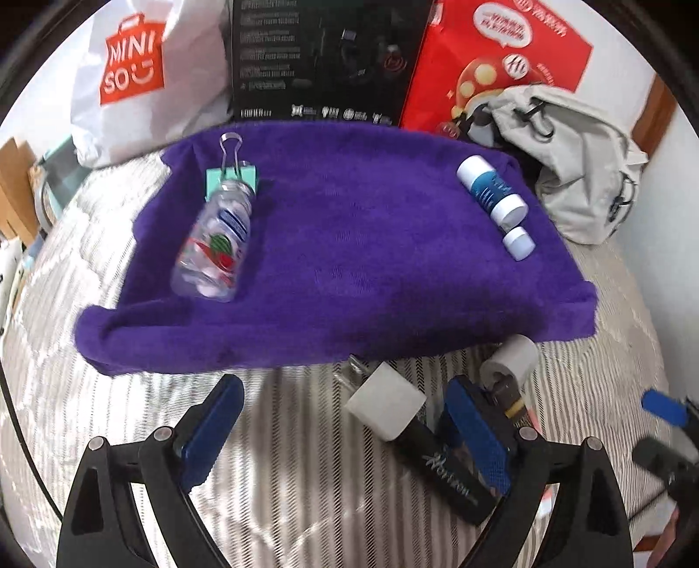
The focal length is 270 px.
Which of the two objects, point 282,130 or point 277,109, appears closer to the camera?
point 282,130

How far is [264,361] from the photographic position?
4.90 inches

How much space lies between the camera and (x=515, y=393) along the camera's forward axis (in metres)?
0.118

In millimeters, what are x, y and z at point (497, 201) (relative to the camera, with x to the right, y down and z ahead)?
(136, -91, 201)

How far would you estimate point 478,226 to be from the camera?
21.2 centimetres

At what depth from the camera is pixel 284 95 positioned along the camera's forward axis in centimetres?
24.2

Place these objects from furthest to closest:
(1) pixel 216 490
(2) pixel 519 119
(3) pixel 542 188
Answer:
(3) pixel 542 188 → (2) pixel 519 119 → (1) pixel 216 490

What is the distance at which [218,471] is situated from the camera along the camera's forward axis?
0.106 metres

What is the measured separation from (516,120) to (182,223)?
332 mm

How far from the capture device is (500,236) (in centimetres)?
21.2

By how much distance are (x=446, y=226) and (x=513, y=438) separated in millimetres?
178

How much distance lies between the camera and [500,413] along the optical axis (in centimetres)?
7.8

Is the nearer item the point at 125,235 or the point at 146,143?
the point at 125,235

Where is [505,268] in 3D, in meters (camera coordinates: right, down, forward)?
(0.132, -0.029, 0.193)

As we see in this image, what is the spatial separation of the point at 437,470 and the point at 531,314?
10.3cm

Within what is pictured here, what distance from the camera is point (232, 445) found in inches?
4.51

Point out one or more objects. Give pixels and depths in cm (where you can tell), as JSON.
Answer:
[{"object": "white roll", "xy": [511, 361], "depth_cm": 12.9}, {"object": "teal binder clip", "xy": [232, 175]}, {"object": "white shopping bag", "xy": [144, 79]}, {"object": "small white jar", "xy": [519, 244], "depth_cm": 18.8}, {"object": "black box", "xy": [323, 61]}, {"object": "purple towel", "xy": [350, 271], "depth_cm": 17.0}]

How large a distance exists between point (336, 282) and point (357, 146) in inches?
6.00
